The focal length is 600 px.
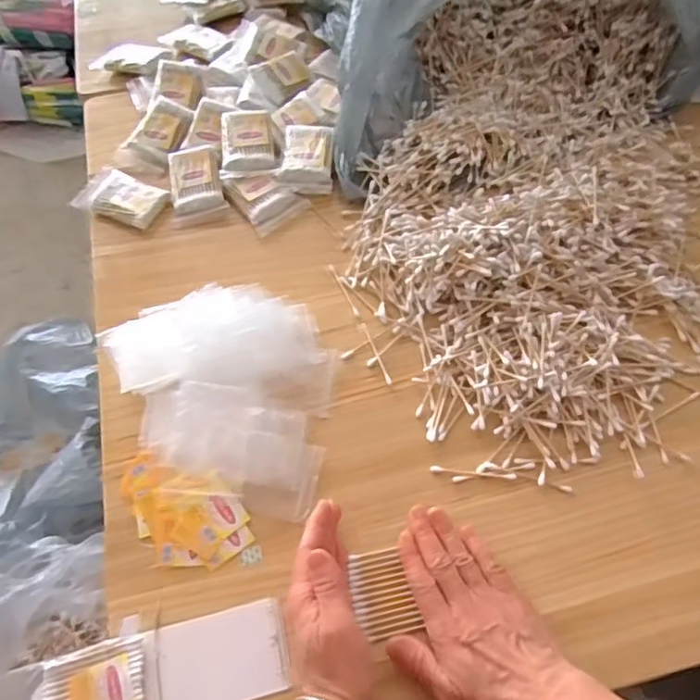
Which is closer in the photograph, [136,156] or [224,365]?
[224,365]

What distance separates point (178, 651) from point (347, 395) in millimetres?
239

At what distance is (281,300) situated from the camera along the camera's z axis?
22.31 inches

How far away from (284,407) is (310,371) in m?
0.042

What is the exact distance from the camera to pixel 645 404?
1.642 feet

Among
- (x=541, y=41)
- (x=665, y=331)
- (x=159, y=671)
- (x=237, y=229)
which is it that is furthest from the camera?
(x=541, y=41)

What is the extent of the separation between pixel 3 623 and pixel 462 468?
1.973ft

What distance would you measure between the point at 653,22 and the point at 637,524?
0.566 meters

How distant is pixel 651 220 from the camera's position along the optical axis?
0.575m

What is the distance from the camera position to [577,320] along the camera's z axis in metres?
0.529

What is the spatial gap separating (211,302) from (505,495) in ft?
1.018

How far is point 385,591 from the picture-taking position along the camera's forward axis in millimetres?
448

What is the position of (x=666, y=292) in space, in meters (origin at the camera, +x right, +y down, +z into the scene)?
(0.289, -0.053, 0.547)

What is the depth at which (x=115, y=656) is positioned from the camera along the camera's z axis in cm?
43.1

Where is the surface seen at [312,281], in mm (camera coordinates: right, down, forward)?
(-38, -69, 610)

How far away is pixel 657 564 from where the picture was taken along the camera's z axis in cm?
45.6

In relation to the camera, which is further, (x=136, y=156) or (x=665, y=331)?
(x=136, y=156)

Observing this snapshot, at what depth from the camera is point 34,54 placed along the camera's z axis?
142.9cm

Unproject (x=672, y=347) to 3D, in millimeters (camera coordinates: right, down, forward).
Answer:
(285, -2, 528)

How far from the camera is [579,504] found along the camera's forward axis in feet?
1.569

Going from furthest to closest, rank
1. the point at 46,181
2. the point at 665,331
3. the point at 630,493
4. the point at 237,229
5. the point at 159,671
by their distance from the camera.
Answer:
the point at 46,181, the point at 237,229, the point at 665,331, the point at 630,493, the point at 159,671

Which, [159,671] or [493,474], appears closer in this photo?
[159,671]

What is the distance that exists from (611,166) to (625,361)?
22.7 centimetres
